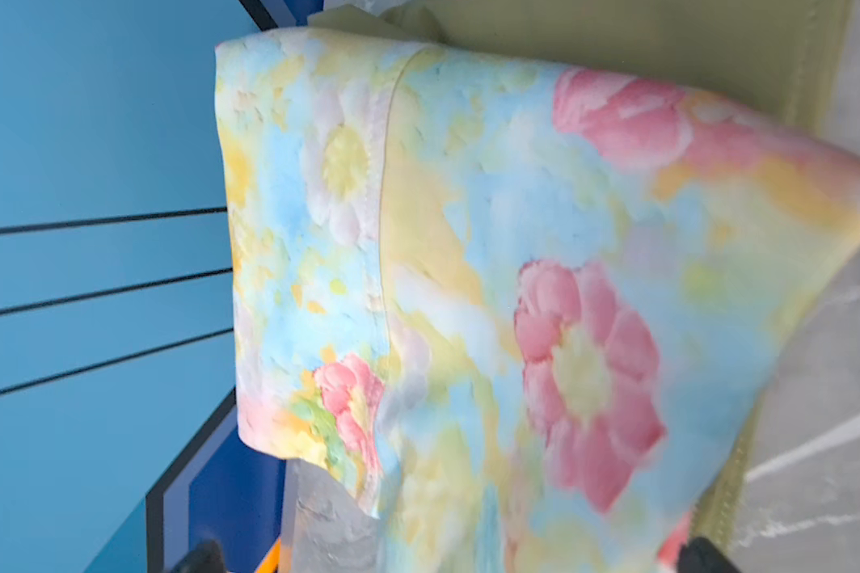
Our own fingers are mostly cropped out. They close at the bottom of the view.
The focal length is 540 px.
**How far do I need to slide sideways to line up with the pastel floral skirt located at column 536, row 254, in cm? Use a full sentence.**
Laterally, the pastel floral skirt located at column 536, row 254 lies away from the gripper tips by 2.4 cm right.

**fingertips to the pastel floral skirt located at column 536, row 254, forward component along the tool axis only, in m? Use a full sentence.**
Ignoring sideways offset, the pastel floral skirt located at column 536, row 254 is ahead of the fingertips along the gripper's axis by 0.068 m.

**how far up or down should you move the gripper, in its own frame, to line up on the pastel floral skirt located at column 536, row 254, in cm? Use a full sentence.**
The up/down move of the end effector in its own frame that lines it up with the pastel floral skirt located at column 536, row 254 is 2.3 cm up.

